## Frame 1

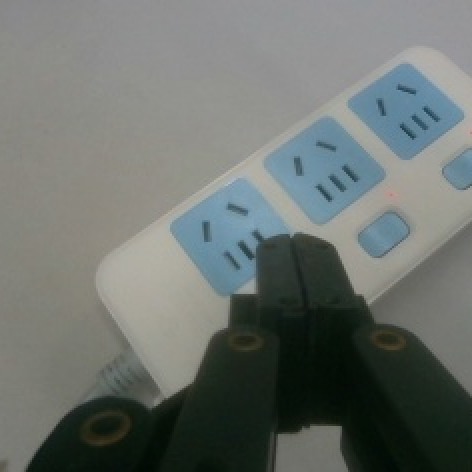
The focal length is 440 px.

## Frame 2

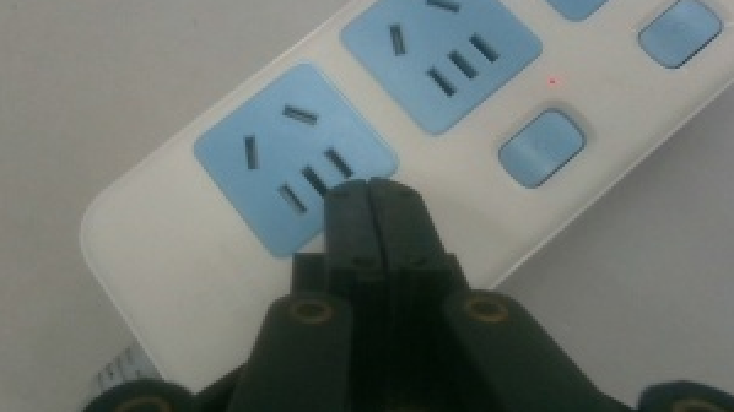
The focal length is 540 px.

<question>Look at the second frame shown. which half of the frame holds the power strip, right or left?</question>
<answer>right</answer>
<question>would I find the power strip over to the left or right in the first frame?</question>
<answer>right</answer>
